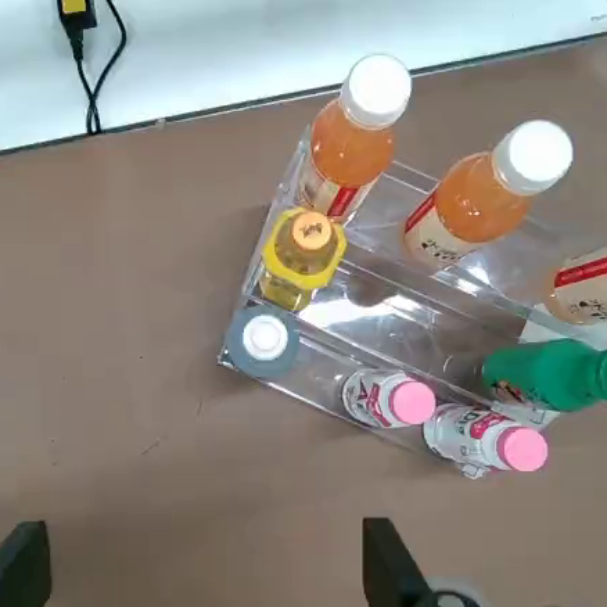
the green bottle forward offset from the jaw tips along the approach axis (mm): 301
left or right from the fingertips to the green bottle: right
